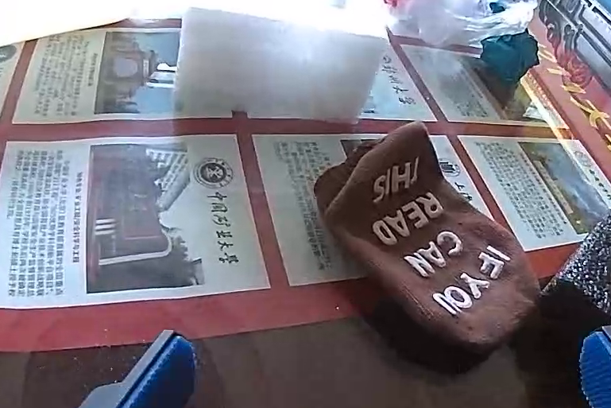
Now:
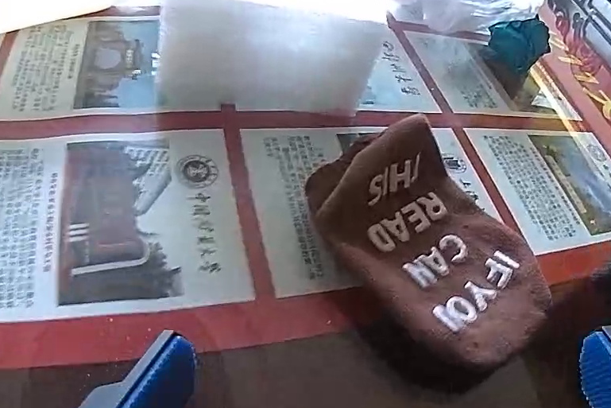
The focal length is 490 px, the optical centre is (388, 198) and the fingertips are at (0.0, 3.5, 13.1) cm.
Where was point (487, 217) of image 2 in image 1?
[480, 215]
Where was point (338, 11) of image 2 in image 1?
[341, 27]
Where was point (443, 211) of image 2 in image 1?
[440, 209]
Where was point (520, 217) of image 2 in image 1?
[510, 216]
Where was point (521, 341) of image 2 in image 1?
[512, 325]
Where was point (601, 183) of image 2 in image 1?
[587, 187]
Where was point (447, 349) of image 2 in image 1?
[446, 331]
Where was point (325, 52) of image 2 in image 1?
[329, 64]
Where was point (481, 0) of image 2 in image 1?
[474, 15]
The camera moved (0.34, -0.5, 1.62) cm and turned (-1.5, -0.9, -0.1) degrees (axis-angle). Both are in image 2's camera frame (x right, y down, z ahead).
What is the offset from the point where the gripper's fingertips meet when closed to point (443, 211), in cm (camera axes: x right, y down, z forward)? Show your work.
In image 1: (440, 209)
Lens distortion: too large to triangulate
Depth by eye ≈ 17.5 cm
Right of the camera = (x - centre x) × depth / focal length = (443 - 388) × 17.5 / 490 = 2.0 cm
Down from the camera = (y - centre y) × depth / focal length = (211 - 198) × 17.5 / 490 = 0.5 cm
From the fingertips = (right, down, depth) - fingertips = (2.0, 0.5, 17.5) - (0.0, 3.5, 13.1) = (2.0, -3.0, 4.4) cm
Is that point where the fingertips would close? no
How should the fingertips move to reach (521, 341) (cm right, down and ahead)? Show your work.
In image 1: (512, 325)
Lens distortion: small
Corrected for the turn = (512, 325) rotated by (1.5, 0.9, 0.1) degrees = (519, 312)
Disparity in y = 312 - 341 = -29 px
Pixels from centre = 312 - 198 = 114 px
Depth = (focal length × move down - pixels from centre × move ahead) / disparity = (490 × (-0.5) - 114 × 1.62) / (-29) = (-245 - 184.68) / (-29) = -429.68 / (-29) = 14.8 cm
Right of the camera ≈ 4.2 cm
Down from the camera ≈ 4.6 cm
From the fingertips = (right, down, depth) - fingertips = (4.2, 4.6, 14.8) - (0.0, 3.5, 13.1) = (4.2, 1.1, 1.7) cm
Is that point where the fingertips would close? maybe
